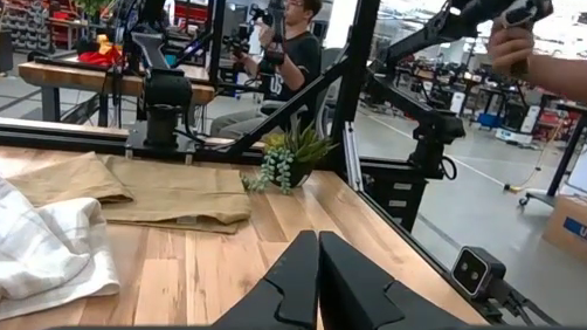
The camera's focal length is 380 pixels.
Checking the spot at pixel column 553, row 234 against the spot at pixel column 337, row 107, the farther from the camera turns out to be the spot at pixel column 553, row 234.
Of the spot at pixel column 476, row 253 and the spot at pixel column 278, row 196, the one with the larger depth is the spot at pixel column 278, row 196.
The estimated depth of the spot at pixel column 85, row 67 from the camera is 69.3 in.
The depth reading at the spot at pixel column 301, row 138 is 26.9 in.
